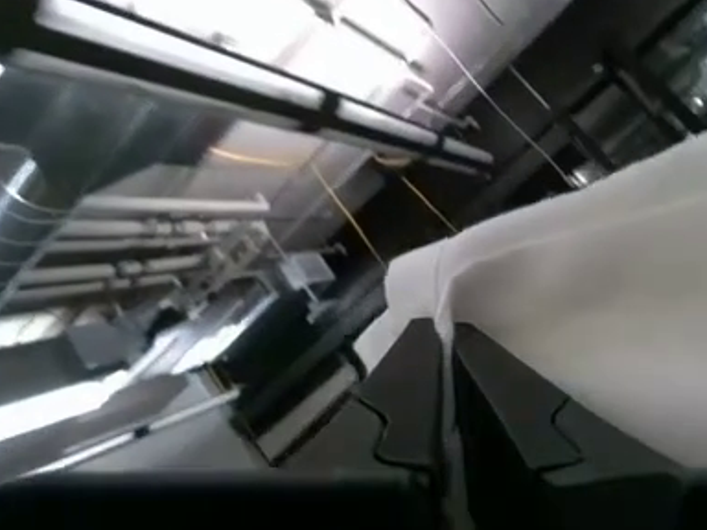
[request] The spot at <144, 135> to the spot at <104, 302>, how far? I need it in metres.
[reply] The distance is about 2.14 metres.
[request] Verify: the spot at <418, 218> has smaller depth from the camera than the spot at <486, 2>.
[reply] Nope
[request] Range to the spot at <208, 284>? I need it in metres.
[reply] 4.53 metres.
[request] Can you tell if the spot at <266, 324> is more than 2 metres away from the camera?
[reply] Yep
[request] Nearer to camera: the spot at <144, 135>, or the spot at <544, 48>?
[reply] Closer: the spot at <144, 135>
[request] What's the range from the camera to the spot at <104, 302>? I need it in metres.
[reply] Roughly 3.99 metres from the viewpoint.
